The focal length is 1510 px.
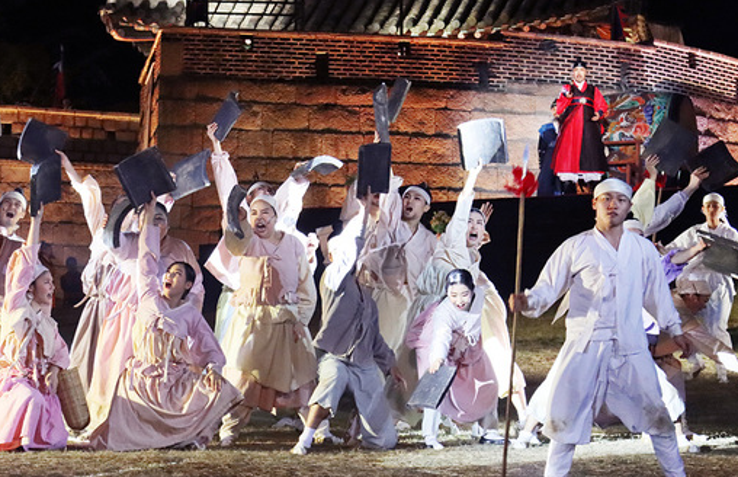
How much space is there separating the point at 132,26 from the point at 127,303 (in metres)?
12.2

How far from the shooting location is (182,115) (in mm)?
20360

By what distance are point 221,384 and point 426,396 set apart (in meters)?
1.27

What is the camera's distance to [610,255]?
7395 millimetres

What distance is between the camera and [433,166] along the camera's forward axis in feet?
68.2

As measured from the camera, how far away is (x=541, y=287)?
7400mm

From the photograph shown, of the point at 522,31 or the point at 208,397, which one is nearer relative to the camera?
the point at 208,397

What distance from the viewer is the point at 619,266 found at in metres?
7.39

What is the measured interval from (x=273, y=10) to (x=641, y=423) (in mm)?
16115

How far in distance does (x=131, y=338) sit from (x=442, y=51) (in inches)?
479

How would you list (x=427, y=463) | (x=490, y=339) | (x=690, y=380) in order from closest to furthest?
(x=427, y=463)
(x=490, y=339)
(x=690, y=380)

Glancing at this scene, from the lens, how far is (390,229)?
10592 mm

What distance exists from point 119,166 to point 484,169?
477 inches

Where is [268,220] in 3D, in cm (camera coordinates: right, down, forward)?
(-67, -12, 1007)

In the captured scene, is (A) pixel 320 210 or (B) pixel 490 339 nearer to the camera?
(B) pixel 490 339

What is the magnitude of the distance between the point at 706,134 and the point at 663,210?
13.0 metres

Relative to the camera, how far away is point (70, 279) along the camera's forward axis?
17.4 m

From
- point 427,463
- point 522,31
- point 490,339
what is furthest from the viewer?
point 522,31

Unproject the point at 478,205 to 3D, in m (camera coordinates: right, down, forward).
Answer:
(1.26, -0.38, 17.40)

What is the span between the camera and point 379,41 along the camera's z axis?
21075mm

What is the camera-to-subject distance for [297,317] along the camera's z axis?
33.4 feet

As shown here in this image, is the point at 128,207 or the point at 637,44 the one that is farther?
the point at 637,44

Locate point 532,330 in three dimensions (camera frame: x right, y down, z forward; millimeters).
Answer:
(1643, 927, 15262)
